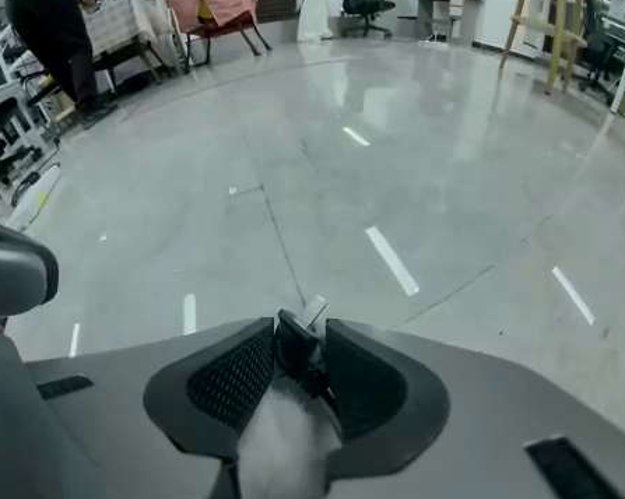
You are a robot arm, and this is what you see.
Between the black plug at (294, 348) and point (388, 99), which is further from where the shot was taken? point (388, 99)
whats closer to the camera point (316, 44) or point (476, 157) point (476, 157)
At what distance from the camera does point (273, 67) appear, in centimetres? 60.9
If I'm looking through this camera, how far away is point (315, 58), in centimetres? 69.6
